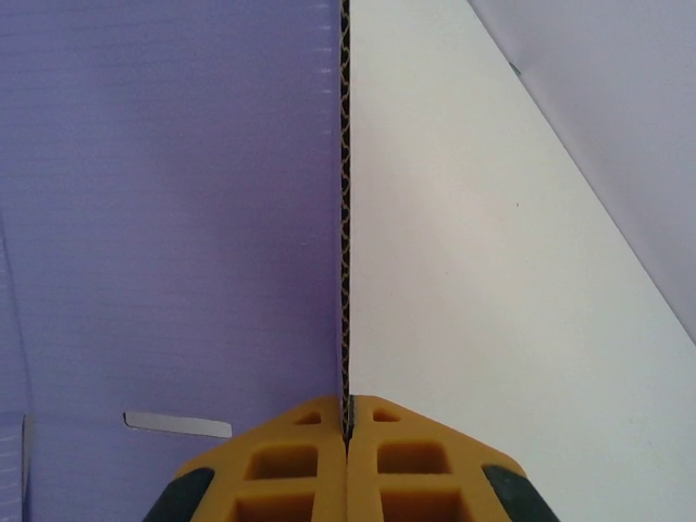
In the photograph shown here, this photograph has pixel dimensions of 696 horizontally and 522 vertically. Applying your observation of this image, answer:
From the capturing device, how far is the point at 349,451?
0.068m

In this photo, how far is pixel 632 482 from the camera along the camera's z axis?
12.64 inches

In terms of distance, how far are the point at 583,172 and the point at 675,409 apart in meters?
0.240

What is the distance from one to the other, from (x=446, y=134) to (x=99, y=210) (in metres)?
0.252

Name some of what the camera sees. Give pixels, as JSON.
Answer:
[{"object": "paper box", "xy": [163, 218]}]

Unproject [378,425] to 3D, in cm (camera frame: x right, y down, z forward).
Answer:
(0.5, 3.0, 7.7)

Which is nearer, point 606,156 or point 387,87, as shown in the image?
point 387,87

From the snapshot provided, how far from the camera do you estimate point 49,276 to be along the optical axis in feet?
0.362

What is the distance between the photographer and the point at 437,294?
0.262m

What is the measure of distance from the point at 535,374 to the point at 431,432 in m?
0.250

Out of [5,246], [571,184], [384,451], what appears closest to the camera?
[384,451]

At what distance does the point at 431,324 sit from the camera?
253mm

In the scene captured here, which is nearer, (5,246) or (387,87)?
(5,246)

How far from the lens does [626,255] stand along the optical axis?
0.416 meters

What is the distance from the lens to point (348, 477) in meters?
0.061

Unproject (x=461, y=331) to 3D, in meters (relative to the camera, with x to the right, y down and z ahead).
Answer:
(0.069, 0.044, 0.265)

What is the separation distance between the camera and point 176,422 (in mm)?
113

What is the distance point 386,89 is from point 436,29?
0.096 m
